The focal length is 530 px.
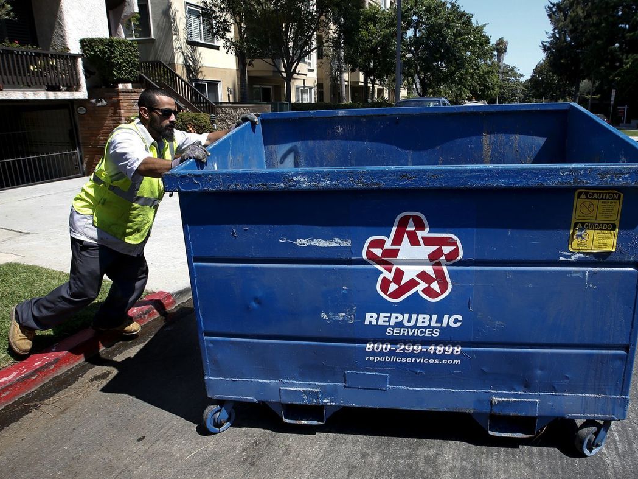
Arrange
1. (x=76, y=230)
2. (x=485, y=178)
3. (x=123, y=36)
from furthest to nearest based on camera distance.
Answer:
(x=123, y=36)
(x=76, y=230)
(x=485, y=178)

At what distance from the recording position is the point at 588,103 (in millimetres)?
48317

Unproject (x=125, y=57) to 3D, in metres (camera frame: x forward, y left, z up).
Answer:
(12.75, 4.72, 4.44)

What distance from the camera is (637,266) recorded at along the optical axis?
2.38m

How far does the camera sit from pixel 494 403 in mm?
2653

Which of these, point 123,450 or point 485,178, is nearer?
point 485,178

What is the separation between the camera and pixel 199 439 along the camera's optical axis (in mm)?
2987

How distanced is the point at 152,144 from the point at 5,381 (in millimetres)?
1834

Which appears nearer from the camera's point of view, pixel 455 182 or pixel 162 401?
pixel 455 182

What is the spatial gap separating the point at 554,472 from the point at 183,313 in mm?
3265

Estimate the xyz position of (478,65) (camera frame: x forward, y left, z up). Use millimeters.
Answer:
(34189, -10215, 11180)

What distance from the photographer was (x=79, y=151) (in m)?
13.1

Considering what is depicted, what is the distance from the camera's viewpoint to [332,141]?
4.53m

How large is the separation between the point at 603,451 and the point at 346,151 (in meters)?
2.83

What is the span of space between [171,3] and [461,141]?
803 inches

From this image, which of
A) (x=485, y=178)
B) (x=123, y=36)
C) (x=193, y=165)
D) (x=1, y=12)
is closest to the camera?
(x=485, y=178)

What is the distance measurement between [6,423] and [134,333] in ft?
3.90

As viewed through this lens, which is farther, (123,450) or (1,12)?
(1,12)

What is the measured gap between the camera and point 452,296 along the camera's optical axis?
99.7 inches

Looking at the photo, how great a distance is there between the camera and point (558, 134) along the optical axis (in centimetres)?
425

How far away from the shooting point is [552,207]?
2350mm

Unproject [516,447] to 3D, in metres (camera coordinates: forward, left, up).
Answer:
(2.85, -1.06, -1.11)

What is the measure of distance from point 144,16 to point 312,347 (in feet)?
74.6
